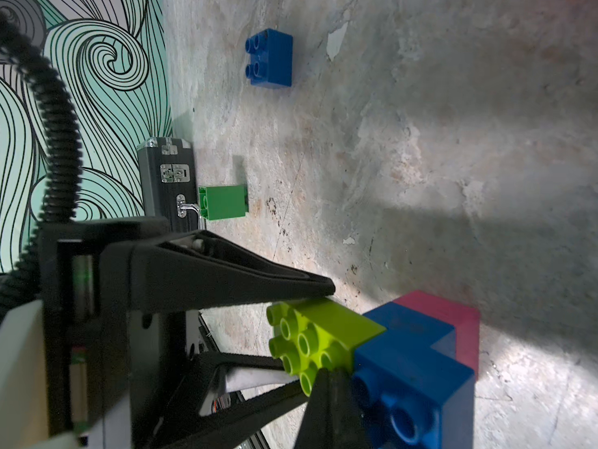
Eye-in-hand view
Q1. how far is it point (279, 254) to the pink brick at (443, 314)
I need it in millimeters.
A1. 164 mm.

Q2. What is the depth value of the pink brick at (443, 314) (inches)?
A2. 4 in.

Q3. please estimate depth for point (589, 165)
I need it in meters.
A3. 0.08 m.

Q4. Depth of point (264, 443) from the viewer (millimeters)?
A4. 343 mm.

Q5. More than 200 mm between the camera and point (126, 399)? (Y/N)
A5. N.

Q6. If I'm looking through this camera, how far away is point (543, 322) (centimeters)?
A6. 9 cm.

